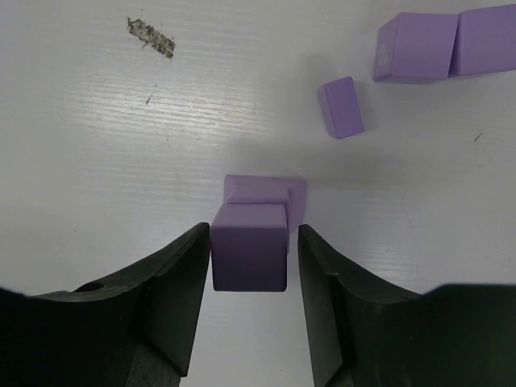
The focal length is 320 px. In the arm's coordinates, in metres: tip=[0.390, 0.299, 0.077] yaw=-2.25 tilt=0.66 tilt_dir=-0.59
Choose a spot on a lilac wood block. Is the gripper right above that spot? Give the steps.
Lilac wood block: at (296, 185)
Where the gripper would land: (252, 231)
Error right in the picture ≈ 0.021 m
Error up in the picture ≈ 0.012 m
Picture right, in the arm's axes = (cos(yaw), sin(yaw)) = (cos(-2.25), sin(-2.25)) = (-0.628, -0.778)
Picture up, in the arm's axes = (-sin(yaw), cos(yaw)) = (0.778, -0.628)
Move = error right × picture right + error up × picture up = 0.021 × (-0.628, -0.778) + 0.012 × (0.778, -0.628) = (-0.004, -0.024) m
New position = tip + move = (0.390, 0.299) + (-0.004, -0.024) = (0.386, 0.275) m
Length of the move = √((-0.004)² + (-0.024)²) = 0.024 m
Lined up (within 0.02 m)? 0.024 ≥ 0.02, so no
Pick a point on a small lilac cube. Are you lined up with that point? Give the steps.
Small lilac cube: at (337, 94)
Where the gripper would land: (252, 231)
Error right in the picture ≈ 0.040 m
Error up in the picture ≈ 0.065 m
Picture right, in the arm's axes = (cos(yaw), sin(yaw)) = (cos(-2.25), sin(-2.25)) = (-0.628, -0.778)
Picture up, in the arm's axes = (-sin(yaw), cos(yaw)) = (0.778, -0.628)
Move = error right × picture right + error up × picture up = 0.040 × (-0.628, -0.778) + 0.065 × (0.778, -0.628) = (0.025, -0.072) m
New position = tip + move = (0.390, 0.299) + (0.025, -0.072) = (0.415, 0.227) m
Length of the move = √(0.025² + (-0.072)²) = 0.076 m
Lined up (within 0.02 m)? 0.076 ≥ 0.02, so no
